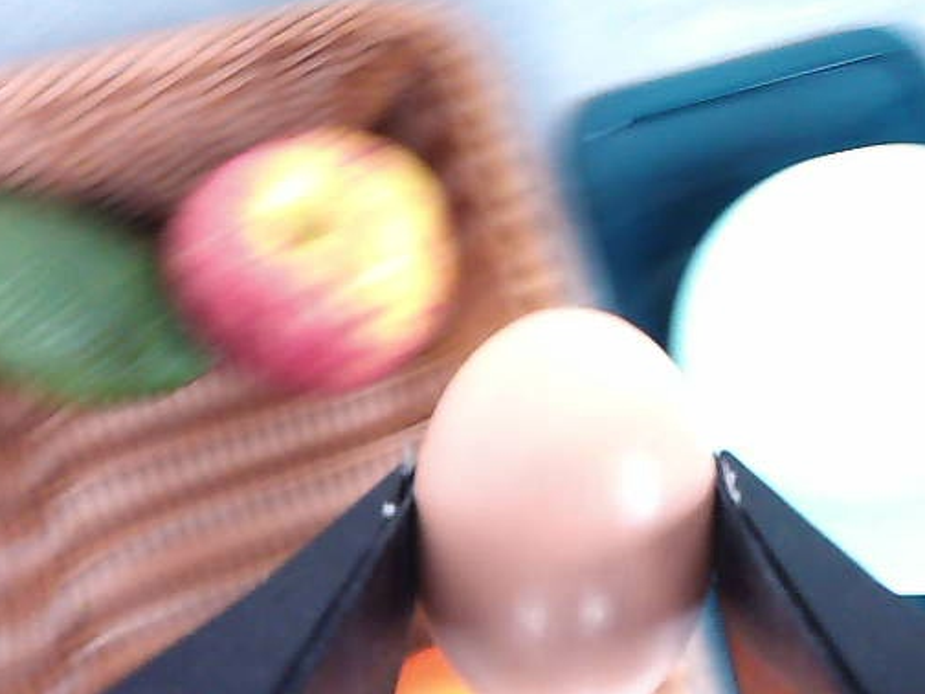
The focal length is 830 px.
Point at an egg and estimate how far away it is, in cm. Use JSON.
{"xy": [562, 481], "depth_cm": 10.2}
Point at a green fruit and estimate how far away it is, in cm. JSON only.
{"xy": [68, 313], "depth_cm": 22.6}
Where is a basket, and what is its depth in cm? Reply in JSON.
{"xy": [122, 522], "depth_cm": 26.1}
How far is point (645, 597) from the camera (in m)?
0.103
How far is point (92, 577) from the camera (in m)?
0.257
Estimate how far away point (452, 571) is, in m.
0.106
